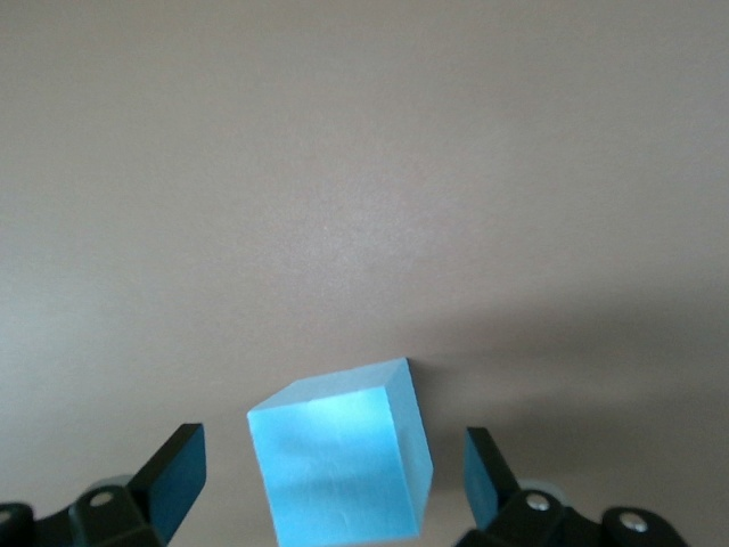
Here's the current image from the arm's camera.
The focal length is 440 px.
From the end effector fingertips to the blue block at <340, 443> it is 0.006 meters.
